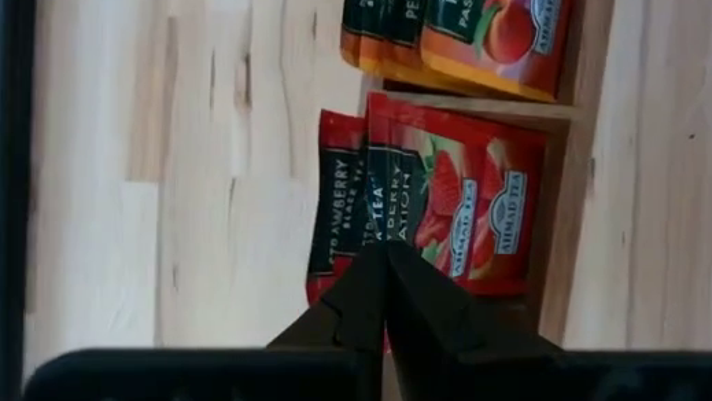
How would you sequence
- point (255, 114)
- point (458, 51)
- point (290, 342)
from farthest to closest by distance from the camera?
point (255, 114) > point (458, 51) > point (290, 342)

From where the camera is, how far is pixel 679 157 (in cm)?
17.6

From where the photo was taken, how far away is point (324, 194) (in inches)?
5.70

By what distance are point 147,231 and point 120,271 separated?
0.030m

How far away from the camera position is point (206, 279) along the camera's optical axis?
23.5 cm

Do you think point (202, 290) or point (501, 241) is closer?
point (501, 241)

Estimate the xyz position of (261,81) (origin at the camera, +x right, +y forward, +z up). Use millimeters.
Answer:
(-48, 223, 60)

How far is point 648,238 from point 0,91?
0.342m

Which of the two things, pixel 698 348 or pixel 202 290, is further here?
pixel 202 290

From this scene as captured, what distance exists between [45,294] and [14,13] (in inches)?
6.66

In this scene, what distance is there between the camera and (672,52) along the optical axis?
175mm

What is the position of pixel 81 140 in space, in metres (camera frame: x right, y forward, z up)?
(-0.161, 0.254, 0.035)

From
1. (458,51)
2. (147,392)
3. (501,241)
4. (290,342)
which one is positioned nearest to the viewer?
(147,392)

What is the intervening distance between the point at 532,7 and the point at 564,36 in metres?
0.019

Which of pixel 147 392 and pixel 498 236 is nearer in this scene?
pixel 147 392

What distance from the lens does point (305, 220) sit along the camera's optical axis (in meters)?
0.219

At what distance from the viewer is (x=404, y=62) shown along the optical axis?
14.0cm

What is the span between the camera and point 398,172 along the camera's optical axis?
0.141 meters

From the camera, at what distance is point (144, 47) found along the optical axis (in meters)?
0.241

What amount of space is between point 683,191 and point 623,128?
3.3cm

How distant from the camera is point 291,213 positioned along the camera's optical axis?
221mm

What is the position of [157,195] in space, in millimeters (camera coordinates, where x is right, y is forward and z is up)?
(-110, 242, 3)

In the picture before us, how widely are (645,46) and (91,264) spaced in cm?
29.8
